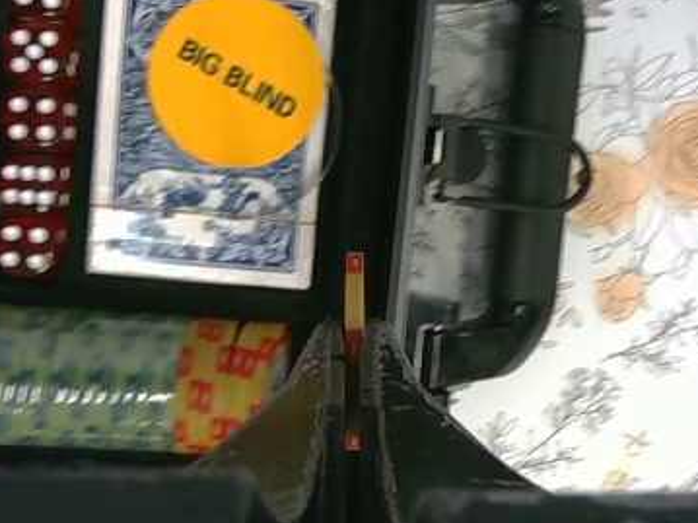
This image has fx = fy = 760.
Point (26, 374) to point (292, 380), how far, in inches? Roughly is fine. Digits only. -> 5
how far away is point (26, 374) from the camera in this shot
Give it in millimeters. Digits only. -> 204
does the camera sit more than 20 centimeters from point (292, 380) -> no
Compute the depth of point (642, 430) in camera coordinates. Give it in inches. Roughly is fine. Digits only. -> 11
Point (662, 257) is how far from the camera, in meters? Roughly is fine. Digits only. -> 0.27
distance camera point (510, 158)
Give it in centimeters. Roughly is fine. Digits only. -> 24
